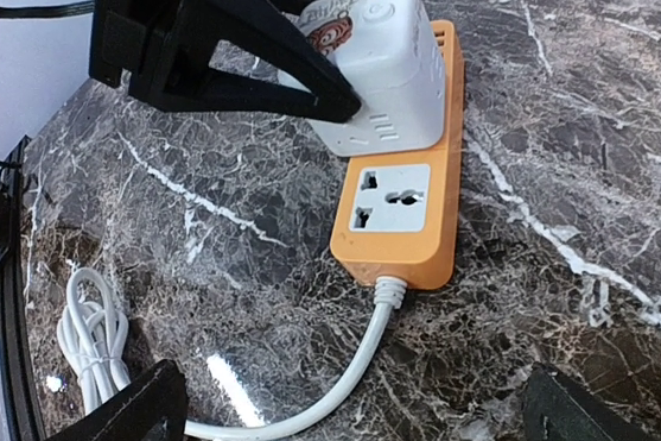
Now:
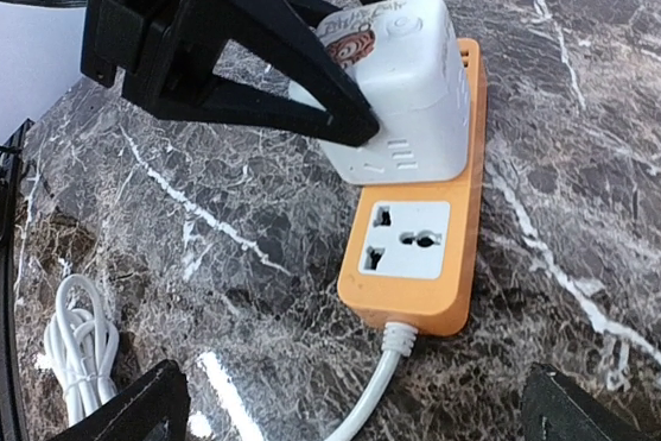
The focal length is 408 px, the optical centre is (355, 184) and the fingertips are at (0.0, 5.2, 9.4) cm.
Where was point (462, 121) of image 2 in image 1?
[437, 94]
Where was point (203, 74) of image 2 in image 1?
[201, 68]
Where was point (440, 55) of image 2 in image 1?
[412, 36]
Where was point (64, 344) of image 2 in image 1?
[77, 332]
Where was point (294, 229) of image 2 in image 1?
[287, 205]
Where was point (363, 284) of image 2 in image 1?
[354, 241]
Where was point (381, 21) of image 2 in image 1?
[357, 9]
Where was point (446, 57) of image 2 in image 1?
[418, 38]
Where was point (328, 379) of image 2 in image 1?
[327, 338]
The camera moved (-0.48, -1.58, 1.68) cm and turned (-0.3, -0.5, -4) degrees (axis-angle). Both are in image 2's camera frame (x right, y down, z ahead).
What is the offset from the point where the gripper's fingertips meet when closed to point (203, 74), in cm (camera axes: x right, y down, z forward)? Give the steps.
Match in image 1: (201, 68)
Lens distortion: too large to triangulate
Depth by eye ≈ 12.4 cm
Right of the camera ≈ -5.0 cm
Down from the camera ≈ -3.6 cm
Offset = (right, down, depth) - fingertips = (-5.0, -3.6, 12.4) - (0.0, 5.2, 9.4) = (-5.0, -8.8, 3.0) cm
Between the fingers? no
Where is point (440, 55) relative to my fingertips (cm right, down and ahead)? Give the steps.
Match in image 1: (412, 36)
Lens distortion: too large to triangulate
Depth by eye ≈ 12.7 cm
Right of the camera ≈ 2.8 cm
Down from the camera ≈ -4.2 cm
Offset = (right, down, depth) - fingertips = (2.8, -4.2, 12.7) - (0.0, 5.2, 9.4) = (2.8, -9.4, 3.3) cm
Between the fingers? no
